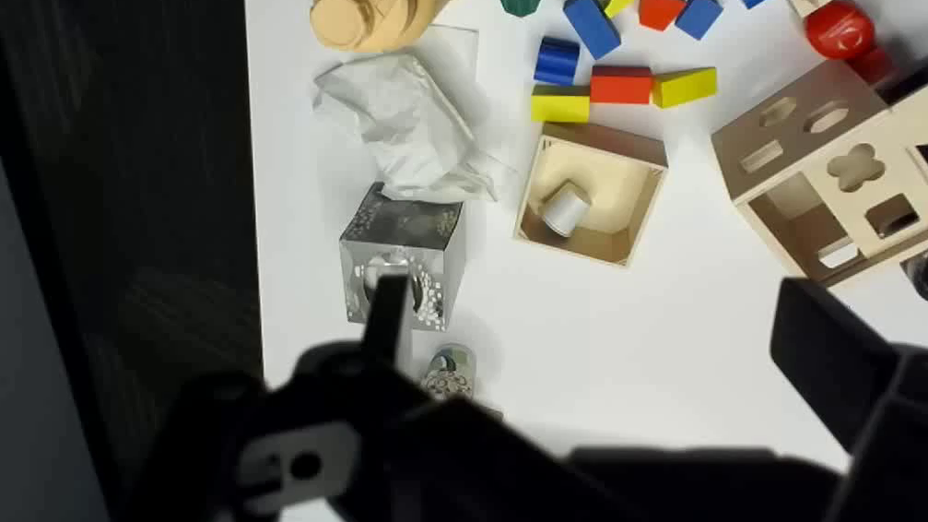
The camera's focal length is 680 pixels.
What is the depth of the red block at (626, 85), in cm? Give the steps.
True size ≈ 6.0 cm
Endpoints: (591, 84), (653, 86)
Size in pixels = √((653 − 591)² + (86 − 84)²) = 62 px
Depth = focal length × true size / size in pixels = 680 × 6.0 / 62 = 65.8 cm
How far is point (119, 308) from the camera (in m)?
2.15
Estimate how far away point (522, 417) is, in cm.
97.7
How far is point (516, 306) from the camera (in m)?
0.88
